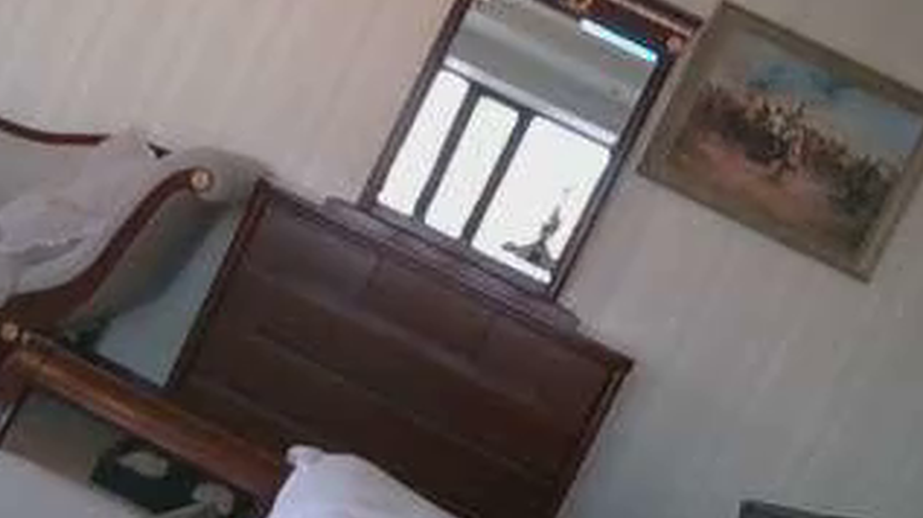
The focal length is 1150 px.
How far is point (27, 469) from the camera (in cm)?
164.3
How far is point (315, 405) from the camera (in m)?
3.227
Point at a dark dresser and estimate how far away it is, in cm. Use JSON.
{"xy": [345, 336], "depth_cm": 321.3}
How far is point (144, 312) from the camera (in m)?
3.650
